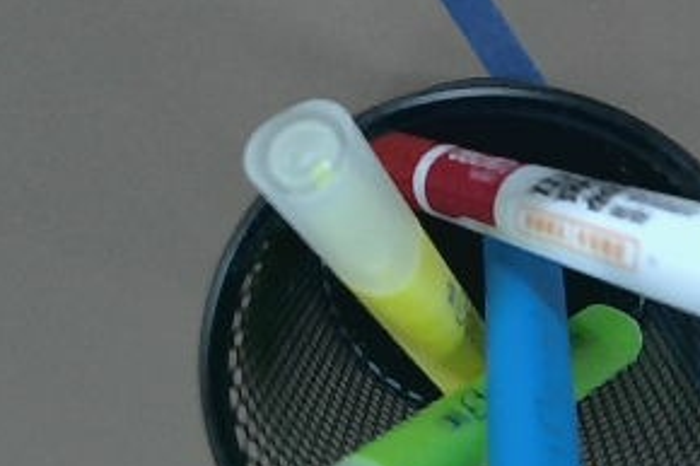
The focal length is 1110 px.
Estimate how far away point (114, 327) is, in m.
0.266
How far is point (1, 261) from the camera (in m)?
0.265
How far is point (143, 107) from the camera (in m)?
0.260
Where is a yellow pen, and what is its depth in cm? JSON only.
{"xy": [315, 165], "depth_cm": 14.8}
